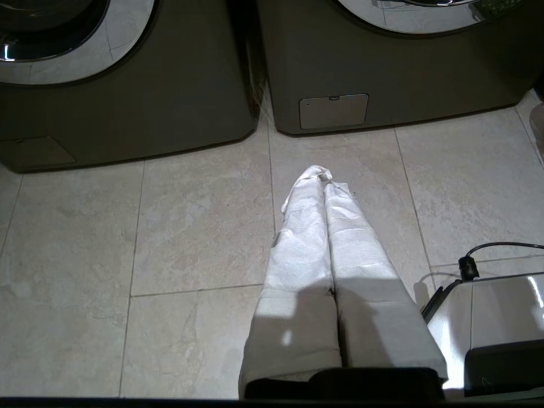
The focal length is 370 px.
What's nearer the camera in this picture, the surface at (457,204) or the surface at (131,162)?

the surface at (457,204)

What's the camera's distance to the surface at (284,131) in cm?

roughly 99.9 centimeters

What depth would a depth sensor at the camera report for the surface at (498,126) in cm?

roughly 95.9 centimeters

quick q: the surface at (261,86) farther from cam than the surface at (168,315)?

yes

